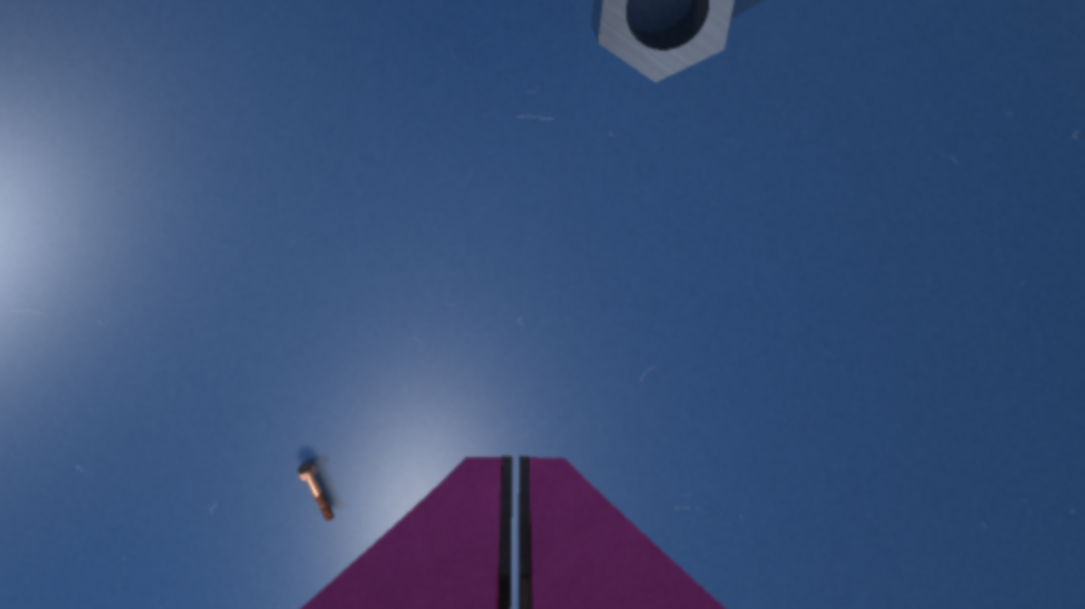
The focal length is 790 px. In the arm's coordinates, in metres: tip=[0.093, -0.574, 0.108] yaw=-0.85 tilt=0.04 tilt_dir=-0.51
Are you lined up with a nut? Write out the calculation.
Nut: at (692, 28)
Going straight down, the gripper lands at: (500, 141)
Gap right in the picture ≈ 0.049 m
Gap up in the picture ≈ 0.034 m
Picture right, in the arm's axes = (cos(yaw), sin(yaw)) = (cos(-0.85), sin(-0.85)) = (0.660, -0.751)
Picture up, in the arm's axes = (-sin(yaw), cos(yaw)) = (0.751, 0.660)
Move = gap right × picture right + gap up × picture up = 0.049 × (0.660, -0.751) + 0.034 × (0.751, 0.660) = (0.058, -0.014) m
New position = tip + move = (0.093, -0.574) + (0.058, -0.014) = (0.151, -0.588) m
Length of the move = √(0.058² + (-0.014)²) = 0.060 m
Lined up (within 0.02 m)? 0.060 ≥ 0.02, so no
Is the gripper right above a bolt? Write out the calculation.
Bolt: at (316, 490)
Going straight down, the gripper lands at: (500, 141)
Gap right in the picture ≈ -0.071 m
Gap up in the picture ≈ -0.137 m
Picture right, in the arm's axes = (cos(yaw), sin(yaw)) = (cos(-0.85), sin(-0.85)) = (0.660, -0.751)
Picture up, in the arm's axes = (-sin(yaw), cos(yaw)) = (0.751, 0.660)
Move = gap right × picture right + gap up × picture up = -0.071 × (0.660, -0.751) + (-0.137) × (0.751, 0.660) = (-0.150, -0.037) m
New position = tip + move = (0.093, -0.574) + (-0.150, -0.037) = (-0.057, -0.611) m
Length of the move = √((-0.150)² + (-0.037)²) = 0.154 m
Lined up (within 0.02 m)? 0.154 ≥ 0.02, so no
